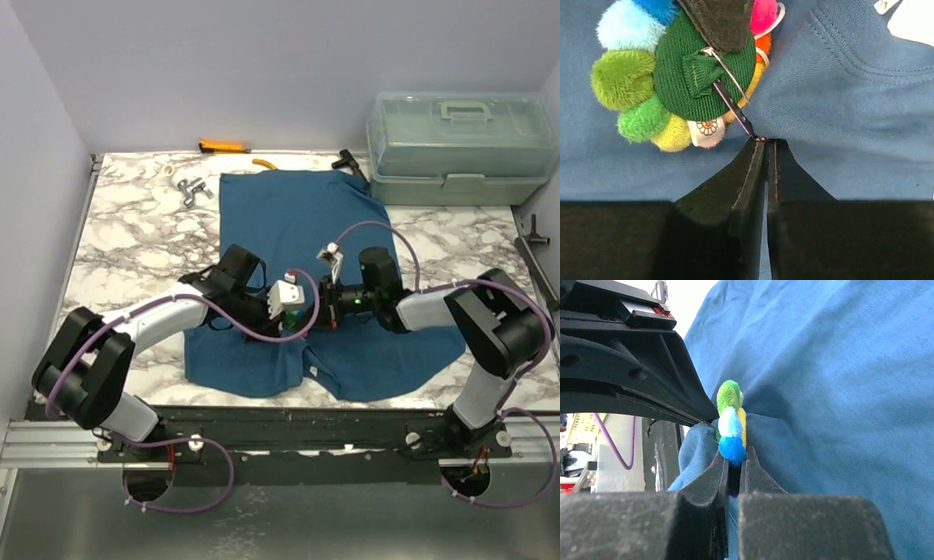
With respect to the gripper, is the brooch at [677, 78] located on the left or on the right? left
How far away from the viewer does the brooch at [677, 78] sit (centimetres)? 11.5
